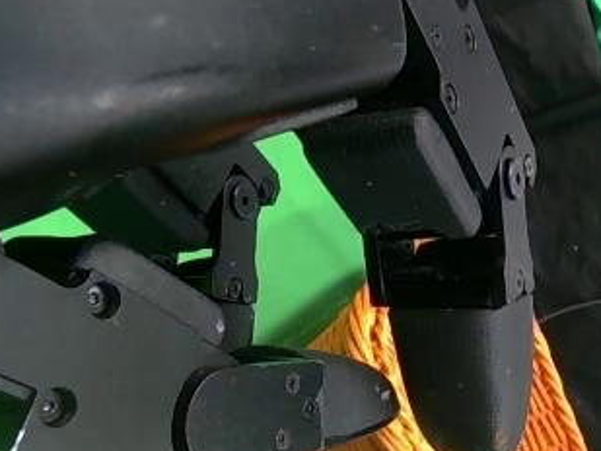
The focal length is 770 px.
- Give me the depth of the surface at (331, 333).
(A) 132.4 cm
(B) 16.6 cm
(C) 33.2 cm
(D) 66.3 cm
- C
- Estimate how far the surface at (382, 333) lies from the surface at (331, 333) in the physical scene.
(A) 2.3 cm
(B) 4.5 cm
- A
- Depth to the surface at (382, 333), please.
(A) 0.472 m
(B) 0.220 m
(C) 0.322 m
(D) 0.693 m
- C
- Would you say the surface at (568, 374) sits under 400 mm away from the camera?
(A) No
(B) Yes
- A
